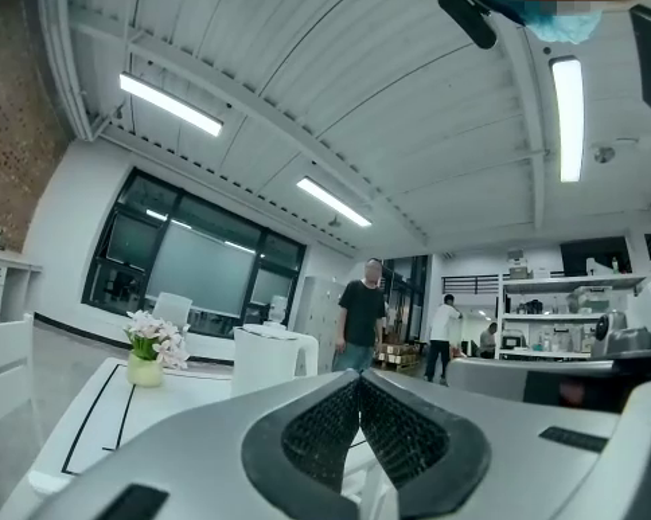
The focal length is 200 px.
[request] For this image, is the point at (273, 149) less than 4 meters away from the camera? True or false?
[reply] true
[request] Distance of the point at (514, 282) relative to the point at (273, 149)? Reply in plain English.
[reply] The actual distance between the point at (273, 149) and the point at (514, 282) is close to 3.36 meters.
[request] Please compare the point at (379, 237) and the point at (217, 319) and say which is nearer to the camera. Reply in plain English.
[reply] Between the point at (379, 237) and the point at (217, 319), the one that comes first in depth is the point at (217, 319).
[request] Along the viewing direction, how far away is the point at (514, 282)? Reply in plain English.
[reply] From where the picture was taken, the point at (514, 282) is about 1.79 meters away.
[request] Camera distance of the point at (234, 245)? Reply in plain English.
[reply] The camera's distance to the point at (234, 245) comes out to 3.61 meters.
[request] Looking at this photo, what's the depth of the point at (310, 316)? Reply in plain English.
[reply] By my estimate, the point at (310, 316) is 3.60 meters from the camera.
